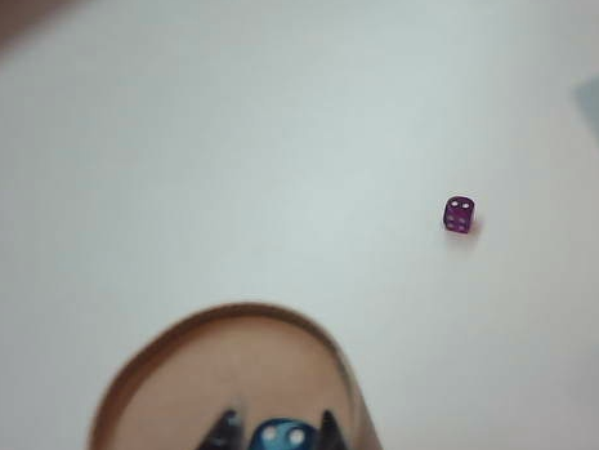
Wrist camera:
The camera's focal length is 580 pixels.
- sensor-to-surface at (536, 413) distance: 0.203 meters
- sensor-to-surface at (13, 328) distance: 0.260 meters
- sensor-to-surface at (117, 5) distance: 0.465 meters
